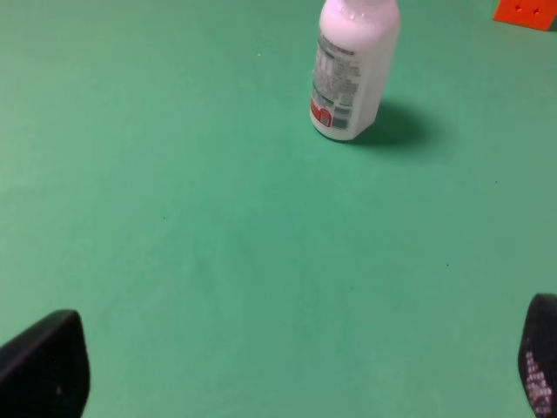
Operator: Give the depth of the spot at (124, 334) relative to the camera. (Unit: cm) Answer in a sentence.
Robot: I'd say 34.8 centimetres.
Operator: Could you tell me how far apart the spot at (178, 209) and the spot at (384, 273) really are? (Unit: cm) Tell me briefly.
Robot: roughly 16.0 centimetres
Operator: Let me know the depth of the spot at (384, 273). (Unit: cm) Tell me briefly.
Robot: Looks like 38.1 centimetres.
